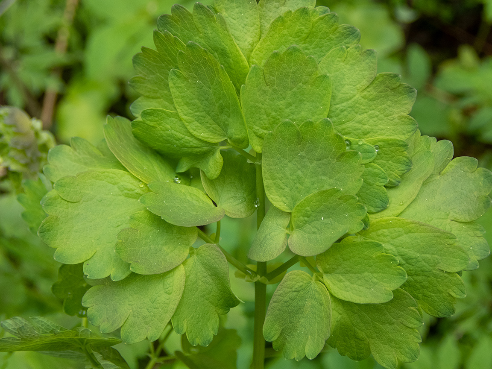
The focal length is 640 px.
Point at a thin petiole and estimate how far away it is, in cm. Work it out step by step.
Location: (229, 256)
Endpoints: (198, 231), (256, 278)
Apparent span = sqrt((256 - 198)**2 + (278 - 231)**2) = 75 px
Real span ~ 2.0 cm
Depth = focal length * real span / apparent span = 640 * 2.0 / 75 = 17.1 cm
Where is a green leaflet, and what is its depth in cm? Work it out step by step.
Location: (91, 220)
Endpoints: (76, 263), (109, 171)
Apparent span = sqrt((109 - 76)**2 + (263 - 171)**2) = 98 px
Real span ~ 2.5 cm
Depth = focal length * real span / apparent span = 640 * 2.5 / 98 = 16.3 cm
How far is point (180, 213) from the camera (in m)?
0.162
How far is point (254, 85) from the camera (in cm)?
16.4
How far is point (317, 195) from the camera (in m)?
0.158
